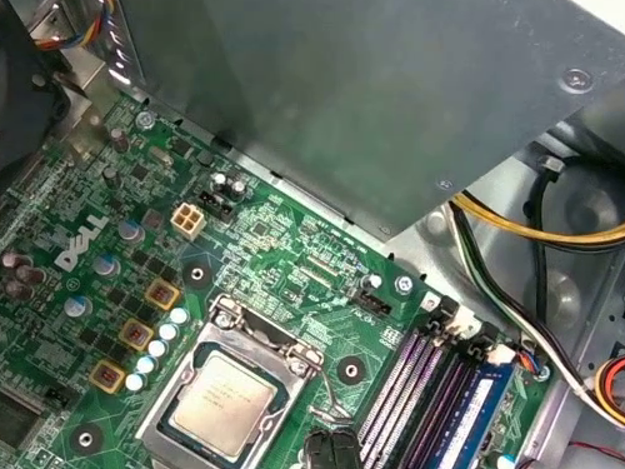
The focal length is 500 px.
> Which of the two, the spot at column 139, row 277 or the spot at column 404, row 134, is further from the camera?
the spot at column 139, row 277
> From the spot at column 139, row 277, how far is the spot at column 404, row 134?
120 mm
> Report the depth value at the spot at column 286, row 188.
225 mm
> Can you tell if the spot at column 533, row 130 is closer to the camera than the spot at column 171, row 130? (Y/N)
Y
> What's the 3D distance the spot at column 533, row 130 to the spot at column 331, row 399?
131 mm
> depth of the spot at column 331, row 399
200 mm
